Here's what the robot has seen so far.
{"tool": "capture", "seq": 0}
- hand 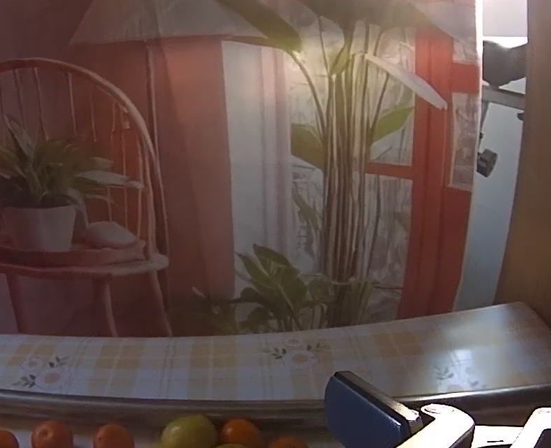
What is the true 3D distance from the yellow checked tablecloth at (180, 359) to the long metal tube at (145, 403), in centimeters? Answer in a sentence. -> distance from the yellow checked tablecloth at (180, 359) to the long metal tube at (145, 403) is roughly 11 centimeters
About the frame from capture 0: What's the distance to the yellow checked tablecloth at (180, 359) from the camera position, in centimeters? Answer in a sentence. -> From where the picture was taken, the yellow checked tablecloth at (180, 359) is about 55 centimeters away.
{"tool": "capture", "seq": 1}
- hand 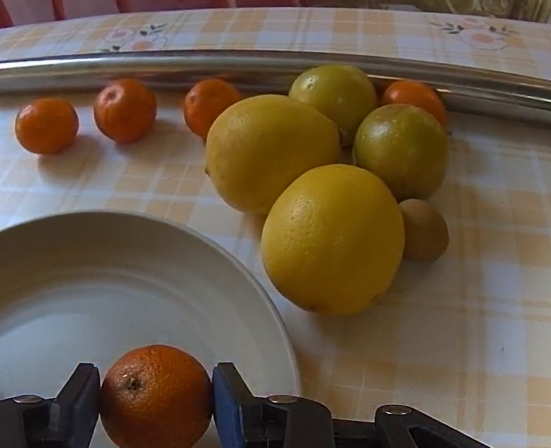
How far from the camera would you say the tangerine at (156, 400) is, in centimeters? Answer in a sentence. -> The range from the camera to the tangerine at (156, 400) is 12 centimeters.
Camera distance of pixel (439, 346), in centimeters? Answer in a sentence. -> From the viewpoint of this photo, pixel (439, 346) is 20 centimeters away.
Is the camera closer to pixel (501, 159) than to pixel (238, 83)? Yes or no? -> Yes.
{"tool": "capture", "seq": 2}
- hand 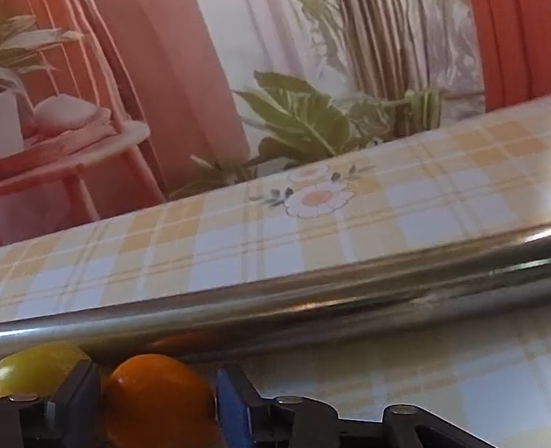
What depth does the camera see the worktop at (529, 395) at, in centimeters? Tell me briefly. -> The worktop at (529, 395) sits 15 centimeters from the camera.
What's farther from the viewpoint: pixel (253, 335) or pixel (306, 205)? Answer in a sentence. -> Between pixel (253, 335) and pixel (306, 205), the greater distance from the camera belongs to pixel (306, 205).
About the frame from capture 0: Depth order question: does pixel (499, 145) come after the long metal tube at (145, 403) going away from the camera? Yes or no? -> Yes.
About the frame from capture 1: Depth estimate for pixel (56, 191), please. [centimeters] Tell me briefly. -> Pixel (56, 191) has a depth from the camera of 28 centimeters.
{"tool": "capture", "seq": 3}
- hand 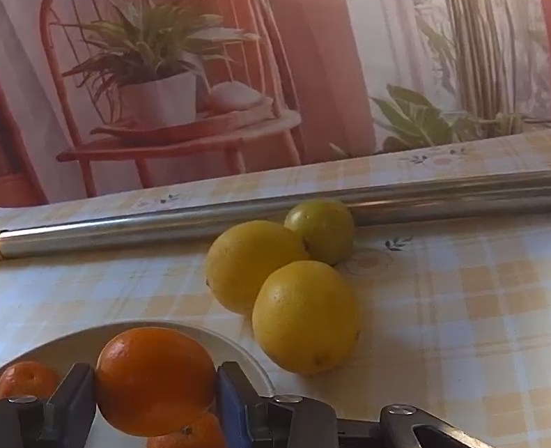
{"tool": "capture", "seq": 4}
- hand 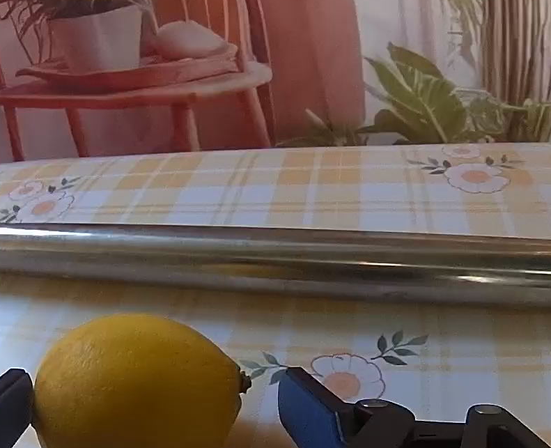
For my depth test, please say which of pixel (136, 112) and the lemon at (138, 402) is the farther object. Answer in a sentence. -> Of pixel (136, 112) and the lemon at (138, 402), the one with the larger depth is pixel (136, 112).
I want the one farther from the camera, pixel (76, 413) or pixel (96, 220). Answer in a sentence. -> Between pixel (76, 413) and pixel (96, 220), the object deeper in the scene is pixel (96, 220).
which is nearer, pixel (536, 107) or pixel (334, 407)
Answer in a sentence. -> For pixel (536, 107) versus pixel (334, 407), closer to the camera is pixel (334, 407).
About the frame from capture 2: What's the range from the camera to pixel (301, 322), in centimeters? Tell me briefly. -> The picture puts pixel (301, 322) at a depth of 18 centimeters.
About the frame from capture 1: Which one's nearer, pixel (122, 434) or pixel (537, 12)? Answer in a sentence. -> Between pixel (537, 12) and pixel (122, 434), the nearer to the camera turns out to be pixel (122, 434).
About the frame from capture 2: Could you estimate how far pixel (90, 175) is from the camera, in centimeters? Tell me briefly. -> Measured from the camera, pixel (90, 175) is 63 centimeters away.
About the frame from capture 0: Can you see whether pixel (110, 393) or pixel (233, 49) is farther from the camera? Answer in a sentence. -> In terms of distance to the camera, between pixel (110, 393) and pixel (233, 49) the larger belongs to pixel (233, 49).
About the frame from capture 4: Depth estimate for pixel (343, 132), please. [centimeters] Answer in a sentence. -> The distance from the camera to pixel (343, 132) comes out to 63 centimeters.
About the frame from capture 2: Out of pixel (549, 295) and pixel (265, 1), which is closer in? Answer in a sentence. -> Of pixel (549, 295) and pixel (265, 1), the one in front from the camera's view is pixel (549, 295).
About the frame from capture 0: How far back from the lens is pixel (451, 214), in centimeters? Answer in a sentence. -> The distance from the camera to pixel (451, 214) comes out to 80 centimeters.
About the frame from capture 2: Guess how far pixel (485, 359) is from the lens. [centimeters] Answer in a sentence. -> From where the picture was taken, pixel (485, 359) is about 16 centimeters away.
